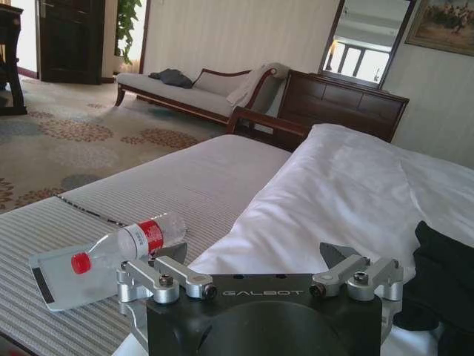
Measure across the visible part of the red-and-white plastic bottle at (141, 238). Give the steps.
Real span ≈ 22.1 cm
Opposite edges: (72, 267), (183, 221)
Span in the image = √((183 − 72)² + (267 − 221)²) = 120 px
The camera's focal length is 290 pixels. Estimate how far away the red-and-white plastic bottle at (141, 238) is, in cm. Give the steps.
Distance from the camera = focal length × real span ÷ span in the image = 290 × 22.1 ÷ 120 = 53.4 cm
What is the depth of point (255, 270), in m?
0.344
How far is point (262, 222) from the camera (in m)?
0.452
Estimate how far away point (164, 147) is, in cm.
251.4
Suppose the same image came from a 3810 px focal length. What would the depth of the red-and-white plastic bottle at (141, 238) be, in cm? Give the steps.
Distance from the camera = focal length × real span ÷ span in the image = 3810 × 22.1 ÷ 120 = 701.7 cm
